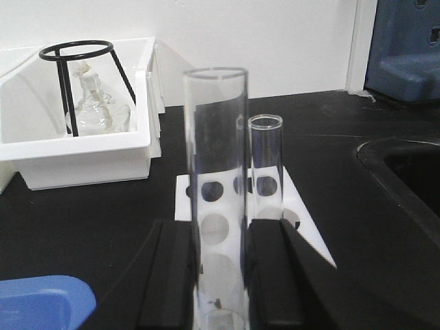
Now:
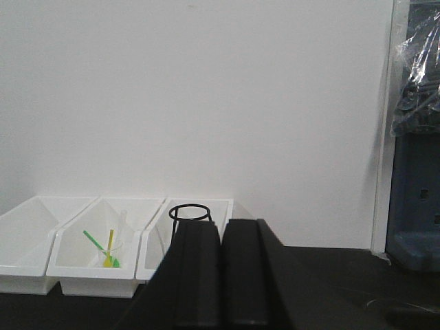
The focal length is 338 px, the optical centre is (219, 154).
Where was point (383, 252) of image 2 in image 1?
[363, 89]
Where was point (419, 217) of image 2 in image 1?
[413, 33]
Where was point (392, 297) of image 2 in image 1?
[388, 136]
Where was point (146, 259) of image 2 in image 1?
[3, 128]
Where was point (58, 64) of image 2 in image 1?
out of view
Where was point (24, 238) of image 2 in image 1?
out of view
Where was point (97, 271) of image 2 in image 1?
out of view
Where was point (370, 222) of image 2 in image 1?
[347, 51]
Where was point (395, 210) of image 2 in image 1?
[383, 26]
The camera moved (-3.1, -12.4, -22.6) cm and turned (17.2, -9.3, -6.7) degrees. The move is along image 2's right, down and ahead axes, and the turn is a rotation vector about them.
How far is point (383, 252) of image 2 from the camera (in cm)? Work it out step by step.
Same point in image 1: (363, 89)
Lens distortion: small
With the camera's turn undone = (363, 89) rotated by (-17.2, 9.3, 6.7) degrees = (434, 212)
Shift in x = 434 - 383 = 51 px
Pixels from centre = 434 - 219 = 215 px
Depth = (focal length * move right - pixels from centre * move ahead) / shift = (338 * (-3.1) - 215 * (-22.6)) / 51 = (-1047.8 - (-4859)) / 51 = 3811.2 / 51 = 74.7 cm
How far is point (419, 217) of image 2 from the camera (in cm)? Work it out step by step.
Same point in image 1: (413, 33)
Lens distortion: small
With the camera's turn undone = (413, 33) rotated by (-17.2, 9.3, 6.7) degrees = (489, 159)
Shift in x = 489 - 419 = 70 px
Pixels from centre = 489 - 219 = 270 px
Depth = (focal length * move right - pixels from centre * move ahead) / shift = (338 * (-3.1) - 270 * (-22.6)) / 70 = (-1047.8 - (-6102)) / 70 = 5054.2 / 70 = 72.2 cm
